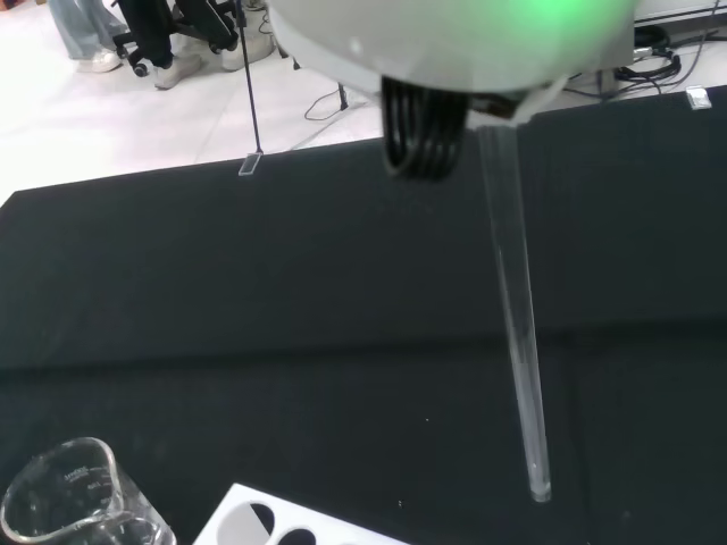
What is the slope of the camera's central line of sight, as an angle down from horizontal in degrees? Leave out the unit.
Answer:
39
